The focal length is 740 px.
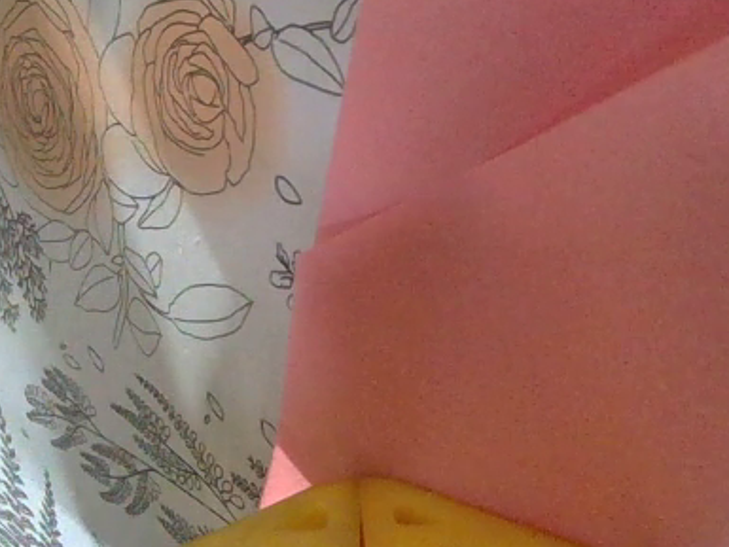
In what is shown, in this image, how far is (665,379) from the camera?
0.209 ft

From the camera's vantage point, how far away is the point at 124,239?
117 mm

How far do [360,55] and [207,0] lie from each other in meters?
0.026

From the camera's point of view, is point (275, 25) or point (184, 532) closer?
point (275, 25)

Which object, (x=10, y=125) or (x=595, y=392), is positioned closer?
(x=595, y=392)

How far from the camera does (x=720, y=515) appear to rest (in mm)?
64

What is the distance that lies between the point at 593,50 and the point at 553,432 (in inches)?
1.42

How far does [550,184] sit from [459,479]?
0.117 feet

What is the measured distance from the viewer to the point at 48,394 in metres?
0.154

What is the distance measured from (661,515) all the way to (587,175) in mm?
31

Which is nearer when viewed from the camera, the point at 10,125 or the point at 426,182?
the point at 426,182

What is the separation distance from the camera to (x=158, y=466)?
0.428 feet

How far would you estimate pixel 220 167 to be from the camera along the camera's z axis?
96mm

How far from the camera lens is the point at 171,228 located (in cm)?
10.7

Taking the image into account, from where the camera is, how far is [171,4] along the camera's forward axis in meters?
0.093

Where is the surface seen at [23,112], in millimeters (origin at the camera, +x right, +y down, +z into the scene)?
(-60, -28, 127)

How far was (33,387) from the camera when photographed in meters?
0.159

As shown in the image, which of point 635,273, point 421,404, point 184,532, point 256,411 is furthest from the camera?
point 184,532

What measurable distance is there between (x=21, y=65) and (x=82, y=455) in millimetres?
78

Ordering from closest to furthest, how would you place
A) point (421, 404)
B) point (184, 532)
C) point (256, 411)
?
point (421, 404) < point (256, 411) < point (184, 532)

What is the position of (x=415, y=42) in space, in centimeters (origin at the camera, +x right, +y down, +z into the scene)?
(0.5, -2.2, 7.0)

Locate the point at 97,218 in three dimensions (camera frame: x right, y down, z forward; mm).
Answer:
(-44, -9, 121)
